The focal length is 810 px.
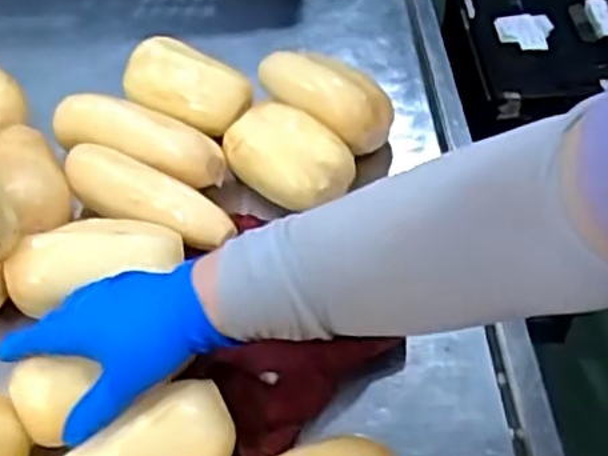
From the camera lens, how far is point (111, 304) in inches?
21.20

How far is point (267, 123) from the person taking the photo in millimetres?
698

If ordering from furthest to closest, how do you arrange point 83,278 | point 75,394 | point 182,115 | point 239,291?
point 182,115 → point 83,278 → point 75,394 → point 239,291

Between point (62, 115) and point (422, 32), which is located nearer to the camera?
point (62, 115)

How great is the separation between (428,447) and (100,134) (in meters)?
0.375

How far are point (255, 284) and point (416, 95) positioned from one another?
426 mm

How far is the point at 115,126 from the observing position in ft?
2.273

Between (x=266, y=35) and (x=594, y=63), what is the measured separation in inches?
23.26

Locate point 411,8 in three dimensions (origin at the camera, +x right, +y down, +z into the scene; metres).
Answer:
(0.122, -0.250, 0.927)

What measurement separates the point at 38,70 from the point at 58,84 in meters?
0.036

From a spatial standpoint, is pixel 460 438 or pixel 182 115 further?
pixel 182 115

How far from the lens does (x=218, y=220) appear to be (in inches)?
25.60

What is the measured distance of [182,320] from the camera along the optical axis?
0.486 metres

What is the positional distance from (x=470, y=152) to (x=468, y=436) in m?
0.216

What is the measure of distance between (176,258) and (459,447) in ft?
0.804

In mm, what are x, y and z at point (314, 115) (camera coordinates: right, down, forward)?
(9, -100, 720)

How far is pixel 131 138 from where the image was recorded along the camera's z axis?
686 millimetres

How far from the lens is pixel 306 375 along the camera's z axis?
1.905 ft

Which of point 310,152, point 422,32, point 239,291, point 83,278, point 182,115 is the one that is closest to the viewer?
point 239,291

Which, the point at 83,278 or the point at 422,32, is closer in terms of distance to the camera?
the point at 83,278

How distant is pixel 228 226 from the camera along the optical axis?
2.131ft

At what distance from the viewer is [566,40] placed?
1284mm

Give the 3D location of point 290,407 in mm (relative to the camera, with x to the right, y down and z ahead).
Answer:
(-10, 123, 566)
